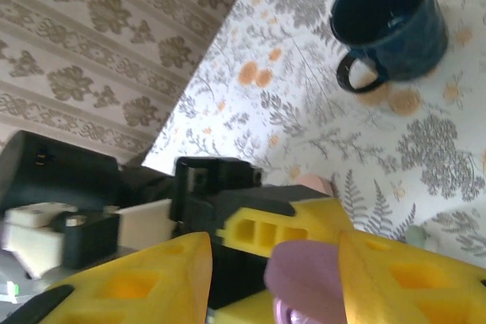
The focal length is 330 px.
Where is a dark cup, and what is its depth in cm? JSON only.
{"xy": [387, 16], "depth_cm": 34.9}
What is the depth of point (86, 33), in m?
0.565
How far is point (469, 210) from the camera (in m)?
0.263
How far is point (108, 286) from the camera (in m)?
0.066
